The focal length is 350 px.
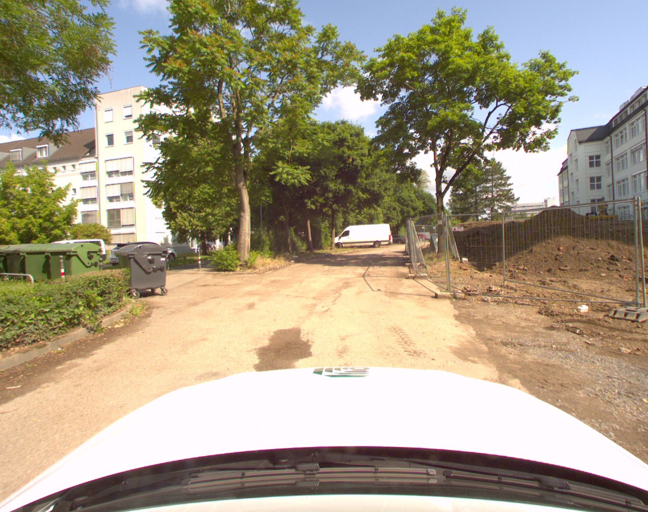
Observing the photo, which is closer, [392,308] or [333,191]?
[392,308]

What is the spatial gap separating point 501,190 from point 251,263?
6637 cm

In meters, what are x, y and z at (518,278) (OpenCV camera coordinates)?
(5.88, 0.65, 10.24)

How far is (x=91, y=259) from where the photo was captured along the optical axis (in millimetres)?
11897

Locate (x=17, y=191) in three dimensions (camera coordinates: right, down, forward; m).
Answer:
(-25.98, -5.52, 30.11)

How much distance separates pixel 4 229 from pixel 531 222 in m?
36.8

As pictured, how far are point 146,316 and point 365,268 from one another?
9493 millimetres

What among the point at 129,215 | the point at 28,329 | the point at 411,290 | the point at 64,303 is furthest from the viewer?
the point at 129,215

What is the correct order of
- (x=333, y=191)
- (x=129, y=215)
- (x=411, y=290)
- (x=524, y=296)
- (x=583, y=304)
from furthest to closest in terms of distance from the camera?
(x=129, y=215)
(x=333, y=191)
(x=411, y=290)
(x=524, y=296)
(x=583, y=304)

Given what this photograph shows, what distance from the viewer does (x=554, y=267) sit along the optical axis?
34.8 feet

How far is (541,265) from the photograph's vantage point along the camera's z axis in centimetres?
1103

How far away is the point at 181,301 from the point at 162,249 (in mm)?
1888

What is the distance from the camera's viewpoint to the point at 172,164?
16.4 m

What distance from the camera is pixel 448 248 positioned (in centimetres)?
1653

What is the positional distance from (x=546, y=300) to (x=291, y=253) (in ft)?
51.0

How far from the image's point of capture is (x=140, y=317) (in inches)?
275

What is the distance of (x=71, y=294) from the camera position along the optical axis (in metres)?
5.81

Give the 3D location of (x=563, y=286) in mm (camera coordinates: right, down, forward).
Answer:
(6231, 786, 8795)

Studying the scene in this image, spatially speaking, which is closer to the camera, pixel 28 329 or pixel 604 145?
pixel 28 329

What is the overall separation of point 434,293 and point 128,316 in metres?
6.66

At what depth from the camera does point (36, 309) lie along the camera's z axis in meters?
4.78

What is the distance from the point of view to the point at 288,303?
26.9ft

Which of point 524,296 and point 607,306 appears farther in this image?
point 524,296
